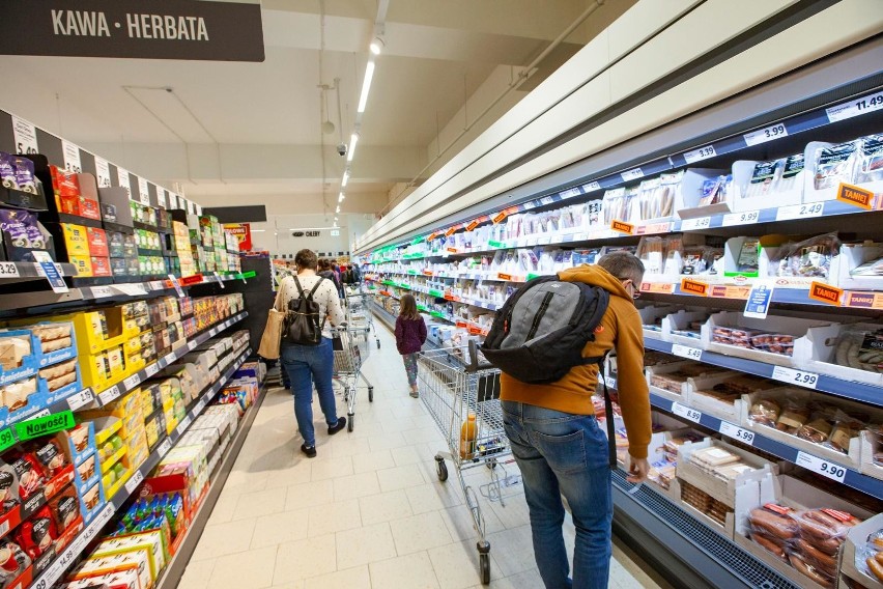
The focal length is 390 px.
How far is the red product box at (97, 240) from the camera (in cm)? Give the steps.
Edge pixels: (95, 227), (99, 257)
Real size ≈ 14.1 cm
Size in the image = √((99 − 95)² + (257 − 227)²) = 30 px
Distance = focal length × real size / size in the image = 390 × 14.1 / 30 = 183.3 cm
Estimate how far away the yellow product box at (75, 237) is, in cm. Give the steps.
Edge pixels: (75, 224), (75, 256)
Real size ≈ 14.1 cm
Size in the image = 256 − 224 = 32 px
Distance = focal length × real size / size in the image = 390 × 14.1 / 32 = 171.8 cm
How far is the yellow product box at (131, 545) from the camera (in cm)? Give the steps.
Edge pixels: (94, 554), (164, 554)
Real size ≈ 34.6 cm
Size in the image = 164 − 94 = 70 px
Distance = focal length × real size / size in the image = 390 × 34.6 / 70 = 192.8 cm
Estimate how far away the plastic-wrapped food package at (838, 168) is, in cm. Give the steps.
Edge pixels: (834, 144), (834, 188)
Real size ≈ 16.4 cm
Size in the image = 188 − 144 = 44 px
Distance = focal length × real size / size in the image = 390 × 16.4 / 44 = 145.4 cm
